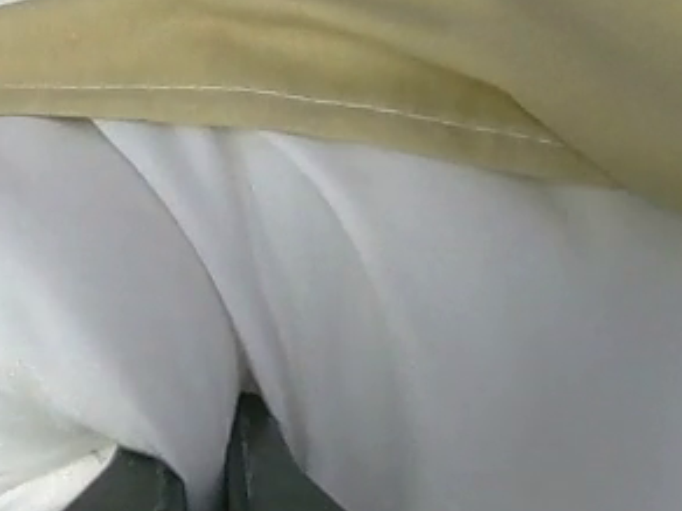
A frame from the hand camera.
Q: Quick sanity check: the spot at <22, 367> more than 0.06 m out from the camera? (yes/no)
A: Yes
Q: please estimate depth for the spot at <89, 404>
Report lengths in meters.
A: Maybe 0.110 m.
Q: How far from the camera would you say the spot at <19, 416> is, in meters?
A: The depth is 0.113 m.
Q: Please tell me the depth of the spot at <131, 292> as seen from the camera. Report lengths in meters.
A: I'd estimate 0.116 m.
